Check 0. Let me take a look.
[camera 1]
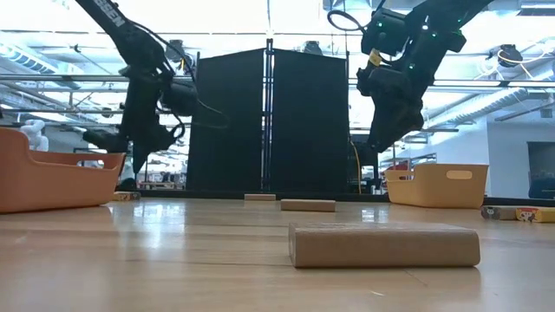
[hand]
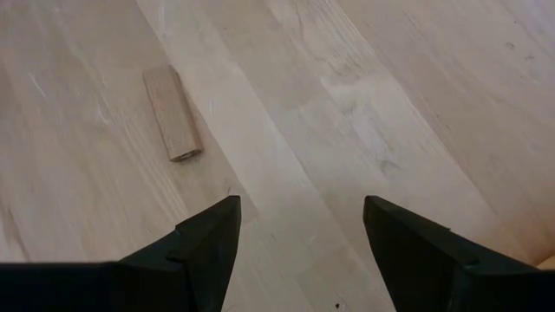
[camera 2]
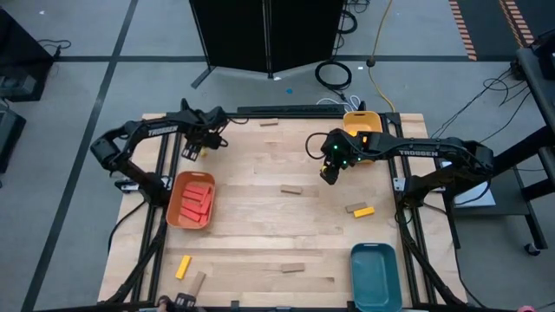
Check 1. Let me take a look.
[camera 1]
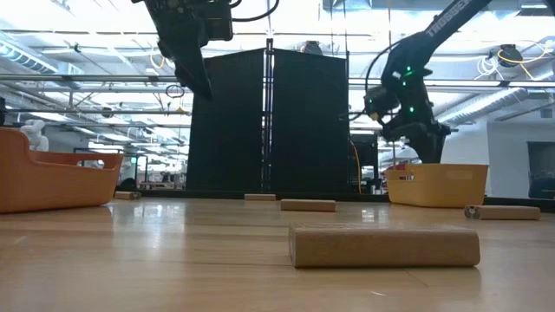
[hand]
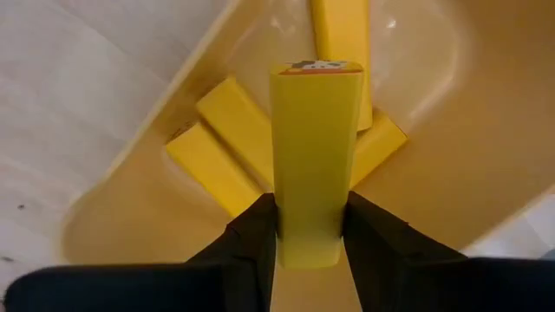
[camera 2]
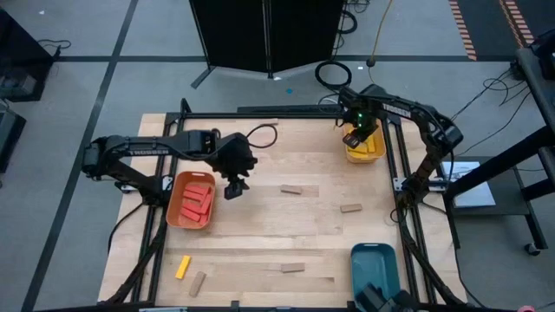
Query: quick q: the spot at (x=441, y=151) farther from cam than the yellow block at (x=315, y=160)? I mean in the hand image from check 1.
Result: yes
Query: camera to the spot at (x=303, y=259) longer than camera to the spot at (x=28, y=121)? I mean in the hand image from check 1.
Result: no
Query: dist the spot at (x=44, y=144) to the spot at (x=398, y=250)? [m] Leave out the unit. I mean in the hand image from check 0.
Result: 0.294
